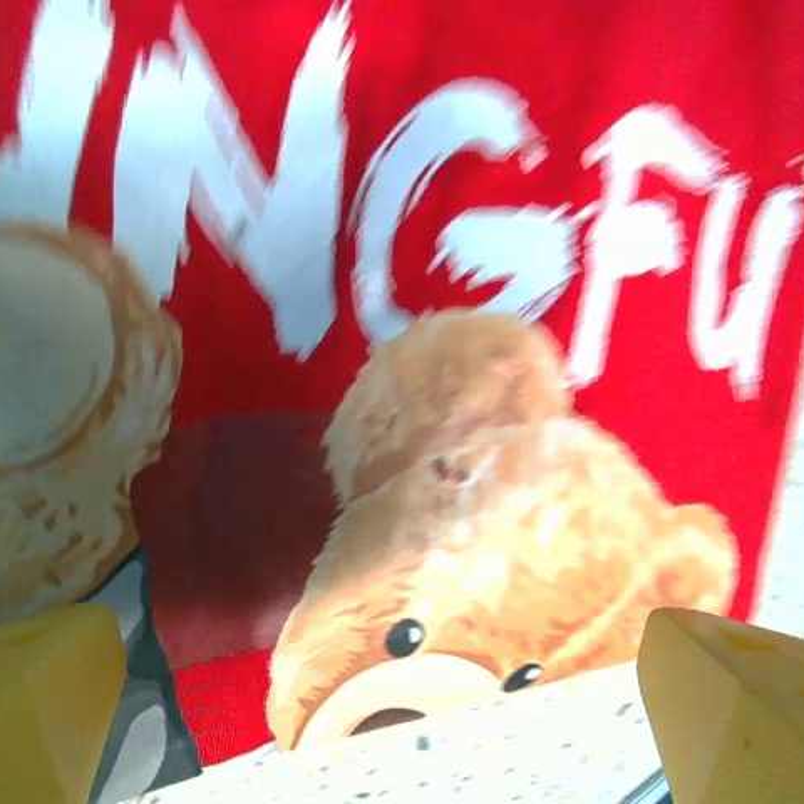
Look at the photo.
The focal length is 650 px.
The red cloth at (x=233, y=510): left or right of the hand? Left.
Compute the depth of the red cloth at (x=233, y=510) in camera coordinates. 12.7 centimeters.
